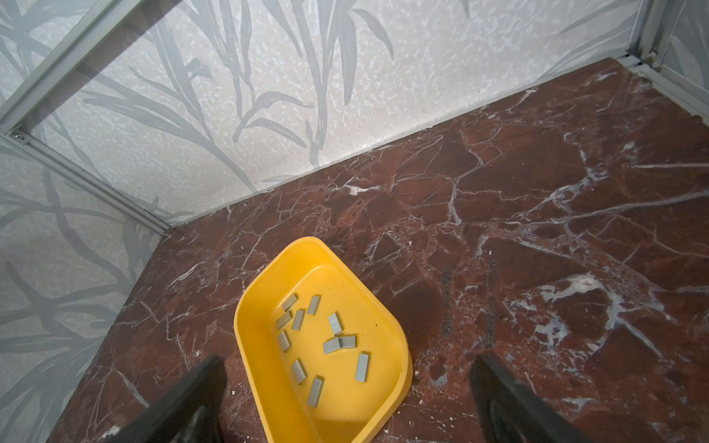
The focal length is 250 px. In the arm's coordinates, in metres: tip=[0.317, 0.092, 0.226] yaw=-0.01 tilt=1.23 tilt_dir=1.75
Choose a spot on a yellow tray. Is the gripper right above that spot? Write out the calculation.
Yellow tray: at (355, 408)
Going straight down, the gripper lands at: (449, 419)
Gap right in the image ≈ -0.097 m
Gap up in the image ≈ 0.014 m
Image right, in the arm's axes = (cos(yaw), sin(yaw)) = (cos(-0.01), sin(-0.01)) = (1.000, -0.010)
Image up, in the arm's axes = (-sin(yaw), cos(yaw)) = (0.010, 1.000)
Move = gap right × image right + gap up × image up = -0.097 × (1.000, -0.010) + 0.014 × (0.010, 1.000) = (-0.097, 0.015) m
New position = tip + move = (0.317, 0.092) + (-0.097, 0.015) = (0.220, 0.107) m
Distance to move = √((-0.097)² + 0.015²) = 0.098 m
Lined up (within 0.02 m)? 0.098 ≥ 0.02, so no
